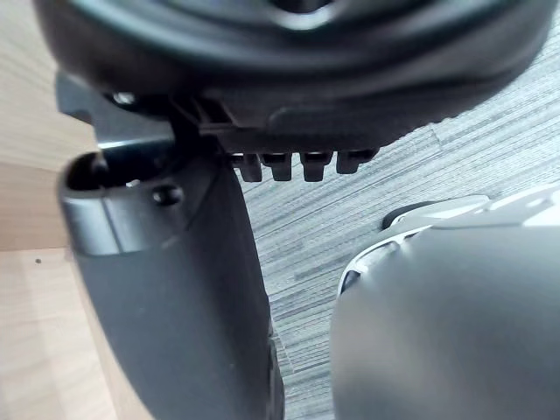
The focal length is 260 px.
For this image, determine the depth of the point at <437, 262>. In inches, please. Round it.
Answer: 5 inches
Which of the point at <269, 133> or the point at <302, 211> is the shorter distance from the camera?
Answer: the point at <269, 133>
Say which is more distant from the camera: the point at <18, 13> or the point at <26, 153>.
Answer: the point at <26, 153>
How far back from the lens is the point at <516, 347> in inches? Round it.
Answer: 3 inches
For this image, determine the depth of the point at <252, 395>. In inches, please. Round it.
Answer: 3 inches
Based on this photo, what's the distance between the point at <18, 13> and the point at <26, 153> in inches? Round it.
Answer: 8 inches
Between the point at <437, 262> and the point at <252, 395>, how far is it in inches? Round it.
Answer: 4 inches
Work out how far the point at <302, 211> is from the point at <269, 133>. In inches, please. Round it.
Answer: 21 inches
